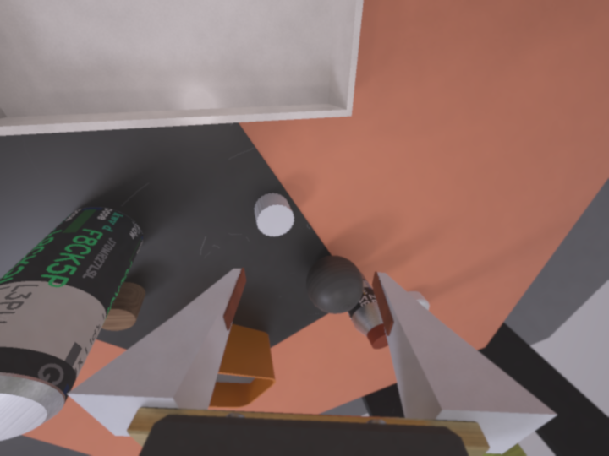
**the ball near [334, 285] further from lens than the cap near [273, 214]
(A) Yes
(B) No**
A

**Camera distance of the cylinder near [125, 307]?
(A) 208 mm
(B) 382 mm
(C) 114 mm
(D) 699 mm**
A

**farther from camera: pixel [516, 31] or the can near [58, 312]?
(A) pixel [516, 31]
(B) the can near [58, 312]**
A

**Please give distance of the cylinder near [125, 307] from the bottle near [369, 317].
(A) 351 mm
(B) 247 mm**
B

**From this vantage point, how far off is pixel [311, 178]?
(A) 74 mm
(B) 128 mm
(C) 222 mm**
C

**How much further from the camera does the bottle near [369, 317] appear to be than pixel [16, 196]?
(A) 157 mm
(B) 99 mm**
B

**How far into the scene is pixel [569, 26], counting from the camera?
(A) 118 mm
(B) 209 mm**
B

